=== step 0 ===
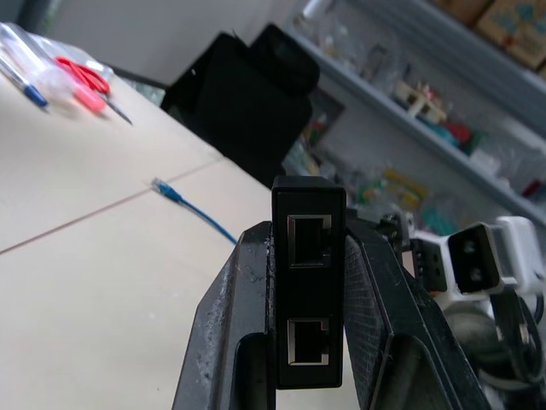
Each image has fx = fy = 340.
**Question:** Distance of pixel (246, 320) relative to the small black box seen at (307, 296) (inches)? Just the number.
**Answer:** 1.2

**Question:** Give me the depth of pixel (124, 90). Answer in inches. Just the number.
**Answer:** 24.9

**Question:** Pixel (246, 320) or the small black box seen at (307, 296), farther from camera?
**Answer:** small black box seen at (307, 296)

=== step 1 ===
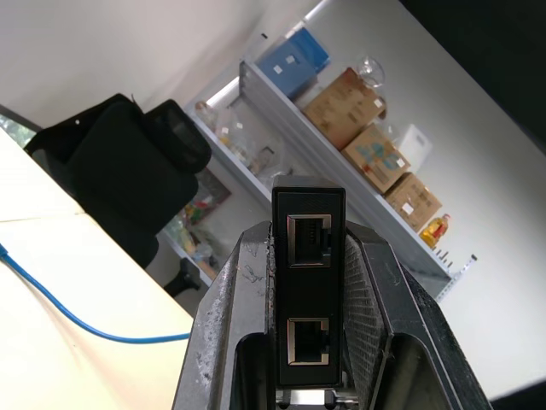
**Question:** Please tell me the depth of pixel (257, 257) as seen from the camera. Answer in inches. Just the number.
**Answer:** 3.0

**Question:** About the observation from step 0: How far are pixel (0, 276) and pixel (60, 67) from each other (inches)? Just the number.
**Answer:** 14.7

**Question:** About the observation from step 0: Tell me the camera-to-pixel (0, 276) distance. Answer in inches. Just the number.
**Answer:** 8.1

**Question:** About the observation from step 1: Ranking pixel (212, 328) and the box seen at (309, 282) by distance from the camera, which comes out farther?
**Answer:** box seen at (309, 282)

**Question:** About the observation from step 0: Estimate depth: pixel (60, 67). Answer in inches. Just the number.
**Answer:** 18.3

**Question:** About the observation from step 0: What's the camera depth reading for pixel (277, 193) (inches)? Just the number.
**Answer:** 3.5

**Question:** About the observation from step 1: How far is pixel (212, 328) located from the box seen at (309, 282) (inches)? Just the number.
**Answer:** 1.4

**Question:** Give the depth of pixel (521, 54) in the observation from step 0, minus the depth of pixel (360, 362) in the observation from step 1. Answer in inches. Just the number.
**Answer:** 47.3

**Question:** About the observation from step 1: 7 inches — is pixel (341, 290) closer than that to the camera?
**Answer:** Yep.

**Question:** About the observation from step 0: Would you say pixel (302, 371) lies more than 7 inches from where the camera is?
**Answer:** Nope.

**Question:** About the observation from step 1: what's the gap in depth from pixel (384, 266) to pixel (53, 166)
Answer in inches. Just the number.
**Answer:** 28.9

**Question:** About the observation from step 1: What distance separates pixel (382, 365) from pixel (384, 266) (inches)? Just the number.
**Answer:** 0.8

